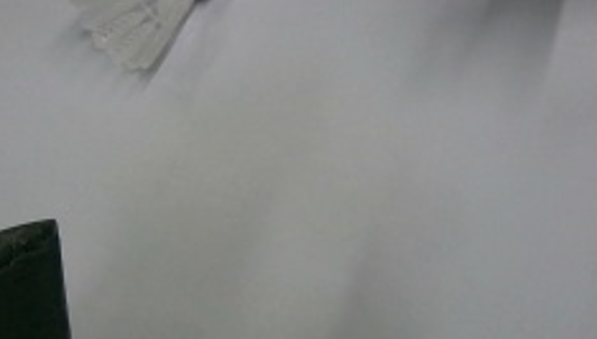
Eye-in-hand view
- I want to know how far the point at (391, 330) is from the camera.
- Approx. 21.8 centimetres.
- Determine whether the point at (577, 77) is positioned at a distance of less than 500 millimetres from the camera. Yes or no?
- Yes.
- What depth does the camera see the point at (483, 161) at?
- Approx. 26.3 centimetres.
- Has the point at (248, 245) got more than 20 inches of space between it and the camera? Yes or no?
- No.
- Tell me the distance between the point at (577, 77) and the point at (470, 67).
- Approx. 5.5 centimetres.
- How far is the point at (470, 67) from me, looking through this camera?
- Approx. 29.4 centimetres.
